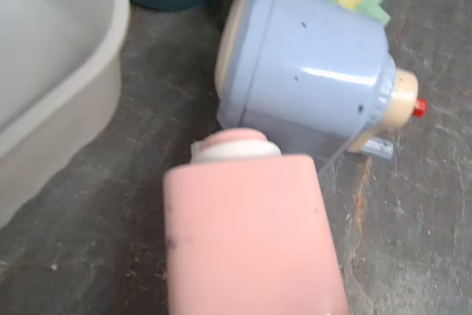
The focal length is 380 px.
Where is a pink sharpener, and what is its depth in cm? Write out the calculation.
Pixel: (255, 279)
Edges: (167, 276), (334, 248)
Apparent span = √((334 - 167)² + (276 - 248)²) = 169 px
Physical span ≈ 5.1 cm
Distance from the camera = focal length · physical span / apparent span = 380 · 5.1 / 169 = 11.5 cm
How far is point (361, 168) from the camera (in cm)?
22.6
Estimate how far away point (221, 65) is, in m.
0.14
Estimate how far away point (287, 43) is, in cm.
13.7
